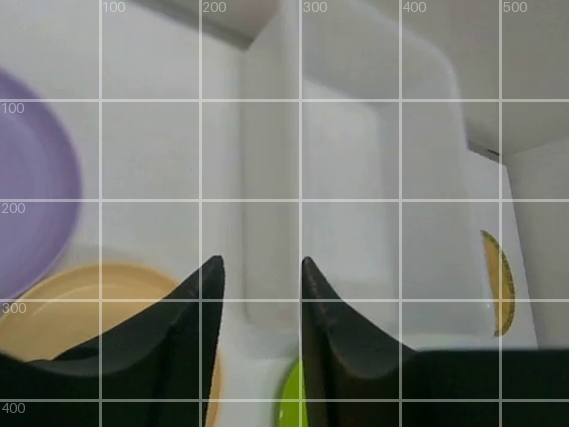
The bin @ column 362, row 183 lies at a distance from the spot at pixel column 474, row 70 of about 24cm.
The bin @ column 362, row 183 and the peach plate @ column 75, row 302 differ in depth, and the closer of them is the peach plate.
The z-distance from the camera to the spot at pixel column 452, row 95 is 64cm.
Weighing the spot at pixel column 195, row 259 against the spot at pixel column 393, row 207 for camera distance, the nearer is the spot at pixel column 195, row 259.
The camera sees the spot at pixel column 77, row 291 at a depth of 38cm.
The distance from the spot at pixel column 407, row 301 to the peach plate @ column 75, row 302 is 42cm.
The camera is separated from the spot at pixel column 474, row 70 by 69cm.
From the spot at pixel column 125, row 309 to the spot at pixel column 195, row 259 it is 9cm.
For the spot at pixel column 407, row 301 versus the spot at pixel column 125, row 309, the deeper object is the spot at pixel column 407, row 301.
